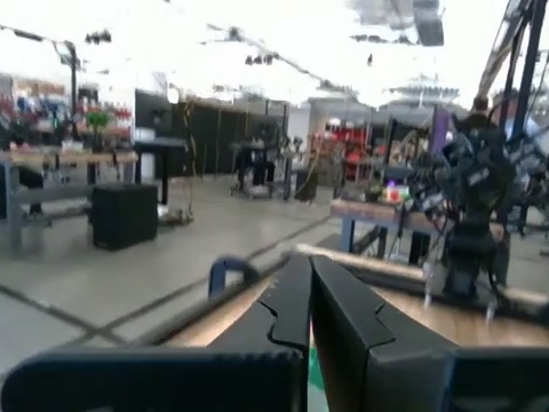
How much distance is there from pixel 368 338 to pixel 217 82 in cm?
531.4

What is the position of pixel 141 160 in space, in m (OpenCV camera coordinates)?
(-1.308, -0.444, 3.664)

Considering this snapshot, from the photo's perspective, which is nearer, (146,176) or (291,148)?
(146,176)

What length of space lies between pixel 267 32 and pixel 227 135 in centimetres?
143.2

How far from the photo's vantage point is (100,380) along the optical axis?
3.6 centimetres

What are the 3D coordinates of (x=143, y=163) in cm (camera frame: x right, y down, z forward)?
(-134.8, -44.2, 384.2)

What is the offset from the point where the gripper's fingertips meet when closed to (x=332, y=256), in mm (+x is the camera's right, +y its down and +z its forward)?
(127, 103, 782)

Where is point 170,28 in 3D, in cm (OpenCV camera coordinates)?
(-130.7, -224.9, 470.1)

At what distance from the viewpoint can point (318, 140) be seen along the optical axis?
5043 mm

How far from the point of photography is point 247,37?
15.632 ft

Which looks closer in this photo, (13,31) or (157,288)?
(157,288)

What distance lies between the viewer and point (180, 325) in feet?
1.724

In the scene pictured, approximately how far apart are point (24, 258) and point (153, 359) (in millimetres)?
3379

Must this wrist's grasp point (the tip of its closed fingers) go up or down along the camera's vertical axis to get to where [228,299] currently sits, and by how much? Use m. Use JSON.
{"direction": "down", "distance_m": 0.140}

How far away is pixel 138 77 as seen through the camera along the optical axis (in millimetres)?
4929

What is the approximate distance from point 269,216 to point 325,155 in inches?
47.91

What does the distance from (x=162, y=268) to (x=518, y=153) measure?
104.62 inches

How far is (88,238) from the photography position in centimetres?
336.7

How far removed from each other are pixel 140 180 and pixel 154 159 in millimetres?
293

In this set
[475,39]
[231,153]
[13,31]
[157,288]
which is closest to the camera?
[157,288]

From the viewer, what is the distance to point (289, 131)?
5.123m

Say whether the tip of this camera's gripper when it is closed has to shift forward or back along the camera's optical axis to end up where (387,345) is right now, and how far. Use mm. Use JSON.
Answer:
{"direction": "back", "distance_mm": 51}

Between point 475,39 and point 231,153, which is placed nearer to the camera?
point 475,39

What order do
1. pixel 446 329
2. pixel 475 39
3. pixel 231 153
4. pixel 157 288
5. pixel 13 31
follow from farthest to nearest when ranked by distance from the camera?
pixel 231 153, pixel 475 39, pixel 13 31, pixel 157 288, pixel 446 329

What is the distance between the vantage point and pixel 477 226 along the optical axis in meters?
0.675

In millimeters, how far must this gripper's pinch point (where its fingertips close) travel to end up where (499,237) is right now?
716

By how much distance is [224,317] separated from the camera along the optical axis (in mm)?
578
